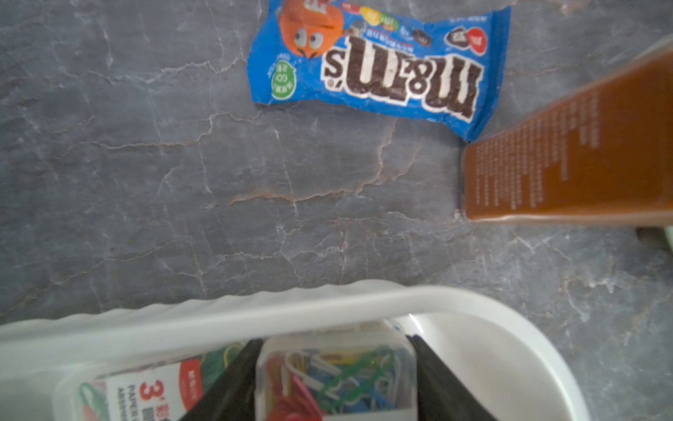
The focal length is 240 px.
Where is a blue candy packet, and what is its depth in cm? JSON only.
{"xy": [361, 57], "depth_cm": 10.9}
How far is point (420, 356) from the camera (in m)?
0.078
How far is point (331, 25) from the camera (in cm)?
10.9
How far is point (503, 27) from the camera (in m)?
0.120
